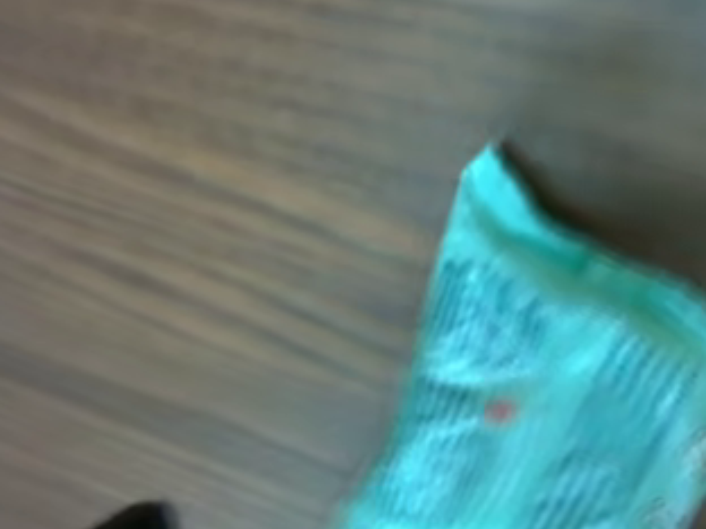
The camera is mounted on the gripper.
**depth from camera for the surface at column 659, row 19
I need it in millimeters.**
149 mm

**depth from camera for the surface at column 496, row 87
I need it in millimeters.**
164 mm

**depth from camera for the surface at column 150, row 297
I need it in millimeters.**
206 mm

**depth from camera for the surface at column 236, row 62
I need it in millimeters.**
183 mm

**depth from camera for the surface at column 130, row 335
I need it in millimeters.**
211 mm

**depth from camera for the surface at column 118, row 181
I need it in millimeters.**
201 mm

